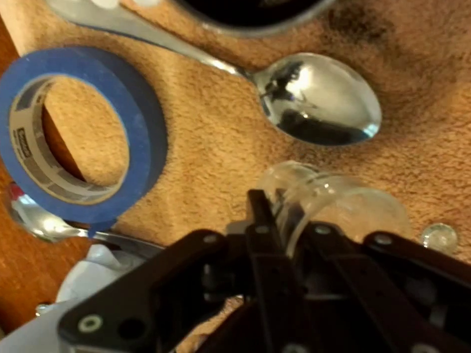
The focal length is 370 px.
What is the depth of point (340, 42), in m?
0.186
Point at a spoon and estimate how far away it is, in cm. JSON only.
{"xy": [320, 104], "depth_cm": 18.3}
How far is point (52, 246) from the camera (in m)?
0.283
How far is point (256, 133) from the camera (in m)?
0.211
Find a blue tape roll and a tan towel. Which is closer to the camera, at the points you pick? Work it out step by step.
Blue tape roll: at (86, 202), depth ~ 22.8 cm
Tan towel: at (429, 45), depth ~ 17.6 cm
Compare the depths: 17.6 < 22.8
Answer: tan towel
